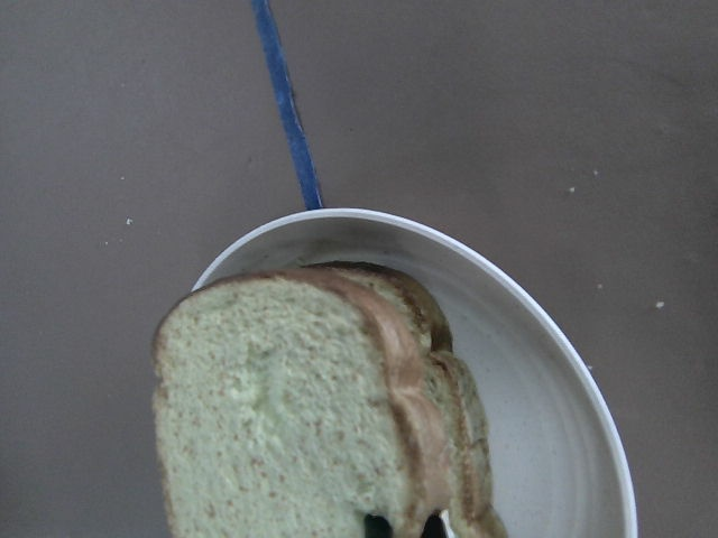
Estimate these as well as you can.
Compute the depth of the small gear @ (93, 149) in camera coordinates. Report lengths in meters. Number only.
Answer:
Not in this picture
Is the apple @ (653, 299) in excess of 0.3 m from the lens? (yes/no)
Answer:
Not in view
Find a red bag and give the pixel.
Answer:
Red bag not visible
